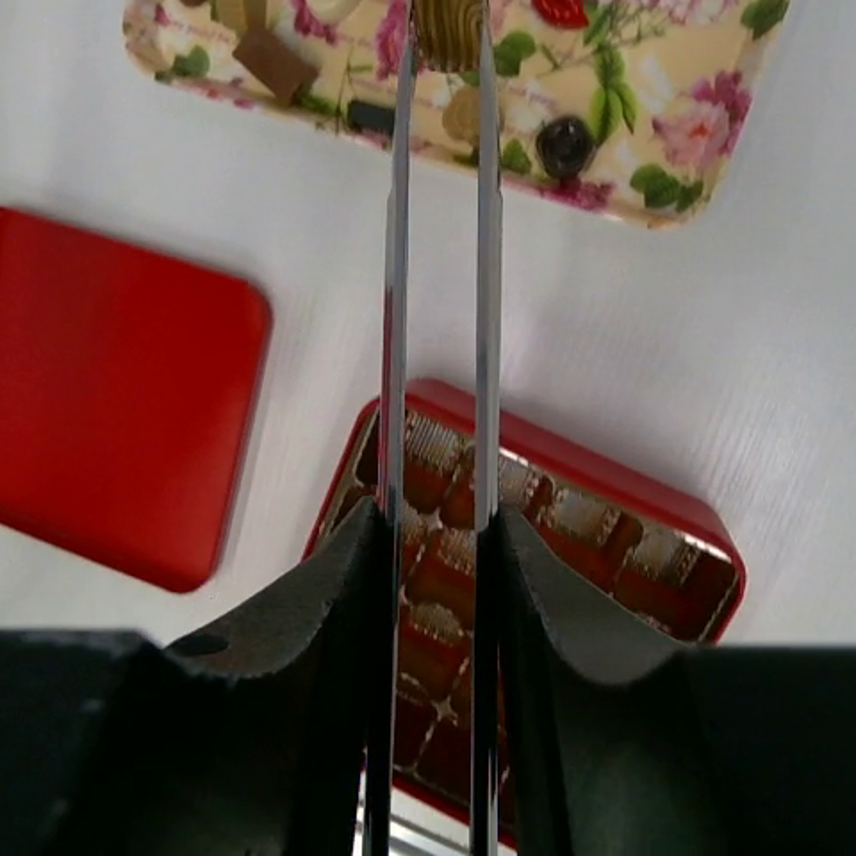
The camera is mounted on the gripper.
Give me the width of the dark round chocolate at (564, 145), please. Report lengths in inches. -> 0.9 in
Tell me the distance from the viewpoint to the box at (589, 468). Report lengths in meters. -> 0.310 m
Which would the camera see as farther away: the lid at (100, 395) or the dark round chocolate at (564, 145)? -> The lid
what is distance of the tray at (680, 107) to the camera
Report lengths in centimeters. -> 30.7 cm
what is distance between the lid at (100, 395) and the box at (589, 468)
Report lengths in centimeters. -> 27.7 cm
